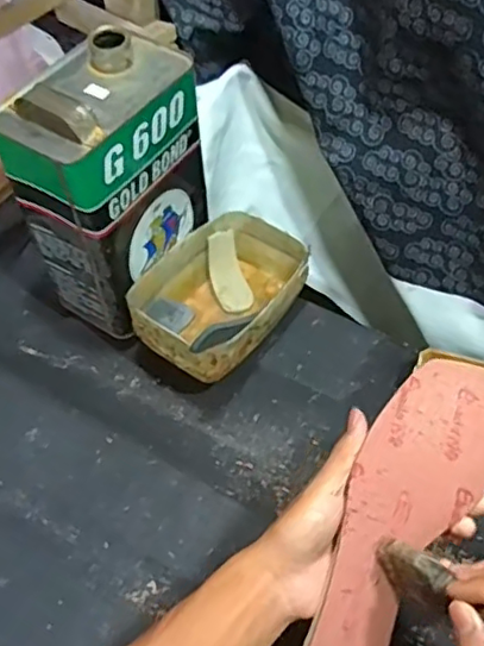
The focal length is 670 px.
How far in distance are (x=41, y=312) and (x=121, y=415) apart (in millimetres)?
181

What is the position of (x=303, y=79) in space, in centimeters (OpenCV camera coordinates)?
(6.6, -25.8, 72.7)

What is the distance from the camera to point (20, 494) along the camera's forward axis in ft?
1.968

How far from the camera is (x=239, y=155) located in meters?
0.899

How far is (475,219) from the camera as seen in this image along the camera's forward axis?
0.732m

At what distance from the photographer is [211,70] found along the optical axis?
2.704 ft

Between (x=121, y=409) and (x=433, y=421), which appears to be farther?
(x=121, y=409)

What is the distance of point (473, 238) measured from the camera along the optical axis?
29.38 inches

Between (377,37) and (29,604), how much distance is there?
0.619m

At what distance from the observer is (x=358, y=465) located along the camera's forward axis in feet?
1.406

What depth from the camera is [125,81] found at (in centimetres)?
59.1

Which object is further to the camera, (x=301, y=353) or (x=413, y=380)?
(x=301, y=353)

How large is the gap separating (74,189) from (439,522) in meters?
0.377

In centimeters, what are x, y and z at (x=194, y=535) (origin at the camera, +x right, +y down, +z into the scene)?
(-4.1, 18.2, 56.5)

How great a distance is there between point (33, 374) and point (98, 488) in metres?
0.185

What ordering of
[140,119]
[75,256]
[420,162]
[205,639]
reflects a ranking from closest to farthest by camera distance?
[205,639], [140,119], [75,256], [420,162]

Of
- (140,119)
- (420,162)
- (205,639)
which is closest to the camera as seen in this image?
(205,639)

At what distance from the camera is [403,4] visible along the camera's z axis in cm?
63.6

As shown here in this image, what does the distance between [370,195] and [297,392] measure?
0.836 ft

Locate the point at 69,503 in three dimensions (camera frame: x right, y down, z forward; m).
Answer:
(-0.154, 0.162, 0.592)

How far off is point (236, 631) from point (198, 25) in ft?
2.123

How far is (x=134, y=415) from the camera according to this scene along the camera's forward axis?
2.224 ft

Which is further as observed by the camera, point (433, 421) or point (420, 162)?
point (420, 162)
